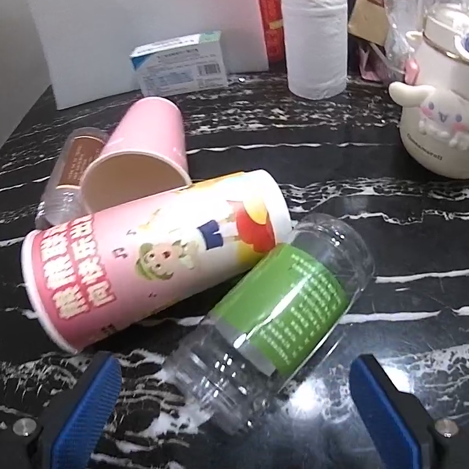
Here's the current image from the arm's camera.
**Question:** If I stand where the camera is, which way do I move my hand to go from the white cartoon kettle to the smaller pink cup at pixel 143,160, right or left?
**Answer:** Left.

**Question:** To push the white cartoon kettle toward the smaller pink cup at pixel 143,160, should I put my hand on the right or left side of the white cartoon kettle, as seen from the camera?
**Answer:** Right.

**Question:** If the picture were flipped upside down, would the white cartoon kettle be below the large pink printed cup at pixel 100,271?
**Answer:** Yes.

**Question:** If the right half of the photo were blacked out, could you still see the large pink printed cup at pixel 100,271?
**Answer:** Yes.

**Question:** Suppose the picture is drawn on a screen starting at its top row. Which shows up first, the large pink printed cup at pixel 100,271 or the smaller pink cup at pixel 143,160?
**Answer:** The smaller pink cup.

